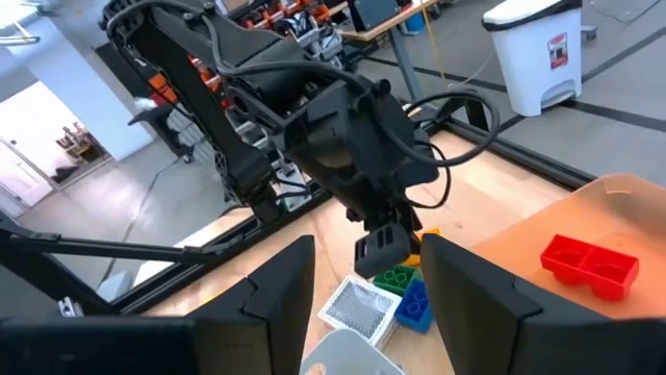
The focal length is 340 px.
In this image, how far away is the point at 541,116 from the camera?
6.299ft

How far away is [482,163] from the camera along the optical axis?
0.513 m

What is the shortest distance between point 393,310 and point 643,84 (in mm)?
2171

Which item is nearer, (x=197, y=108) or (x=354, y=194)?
(x=354, y=194)

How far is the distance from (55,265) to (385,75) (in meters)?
3.345

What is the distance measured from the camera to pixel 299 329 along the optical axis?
8.0 cm

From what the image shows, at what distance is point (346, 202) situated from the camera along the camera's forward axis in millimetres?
346

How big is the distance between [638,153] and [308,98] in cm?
173.7

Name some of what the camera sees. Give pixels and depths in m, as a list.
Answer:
- red brick (588, 260): 0.289 m

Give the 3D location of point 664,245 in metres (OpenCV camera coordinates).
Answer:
(0.300, 0.051, 0.302)

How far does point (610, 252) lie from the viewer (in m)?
0.284

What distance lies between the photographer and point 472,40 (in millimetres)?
3271

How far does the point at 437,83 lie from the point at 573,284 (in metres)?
2.820

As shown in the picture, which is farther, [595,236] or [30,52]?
[30,52]

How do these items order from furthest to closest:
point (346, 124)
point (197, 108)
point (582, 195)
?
point (197, 108) > point (582, 195) > point (346, 124)

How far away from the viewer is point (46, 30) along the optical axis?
4036mm

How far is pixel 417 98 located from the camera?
8.501 feet

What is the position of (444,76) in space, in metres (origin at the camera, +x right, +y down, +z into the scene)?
(0.969, -0.991, 2.937)
